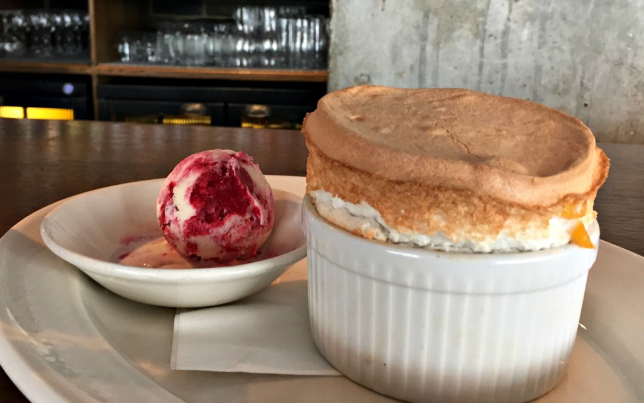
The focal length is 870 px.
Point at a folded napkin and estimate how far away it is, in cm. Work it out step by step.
Position in the image: (251, 332)
Edges: (172, 346), (307, 324)
Size in the image = sqrt((307 - 172)^2 + (346 - 324)^2) = 137 px
True size: about 5.0 cm
Distance from the camera = focal length * true size / size in the image = 870 * 5.0 / 137 = 31.8 cm
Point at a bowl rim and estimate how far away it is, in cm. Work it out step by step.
Position in the image: (449, 256)
Edges: (304, 225), (595, 251)
Size in the image = sqrt((595 - 304)^2 + (251 - 225)^2) = 292 px
True size: about 9.2 cm
Distance from the camera = focal length * true size / size in the image = 870 * 9.2 / 292 = 27.4 cm
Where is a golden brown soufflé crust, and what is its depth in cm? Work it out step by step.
Position in the image: (451, 158)
Edges: (307, 144), (606, 173)
Size in the image = sqrt((606 - 307)^2 + (173 - 144)^2) = 300 px
True size: about 9.7 cm
Distance from the camera = focal length * true size / size in the image = 870 * 9.7 / 300 = 28.1 cm
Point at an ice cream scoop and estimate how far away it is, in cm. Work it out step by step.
Position in the image: (216, 206)
Edges: (156, 204), (273, 210)
Size in the image = sqrt((273 - 156)^2 + (210 - 204)^2) = 117 px
True size: about 5.0 cm
Distance from the camera = focal length * true size / size in the image = 870 * 5.0 / 117 = 37.2 cm
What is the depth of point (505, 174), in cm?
26.6
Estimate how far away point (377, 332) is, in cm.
29.0
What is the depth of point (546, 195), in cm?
26.8
